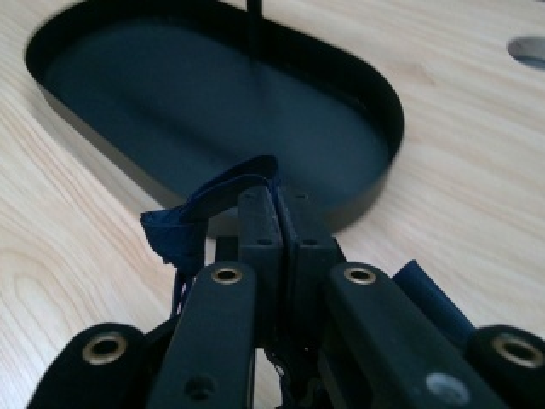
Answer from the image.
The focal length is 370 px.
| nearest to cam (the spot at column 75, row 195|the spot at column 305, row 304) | spot at column 305, row 304 |
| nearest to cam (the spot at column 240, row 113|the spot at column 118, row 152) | spot at column 118, row 152 |
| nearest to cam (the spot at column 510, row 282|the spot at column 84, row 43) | spot at column 510, row 282 |
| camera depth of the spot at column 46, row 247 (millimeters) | 193 |
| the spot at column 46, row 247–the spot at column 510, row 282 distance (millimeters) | 238 |
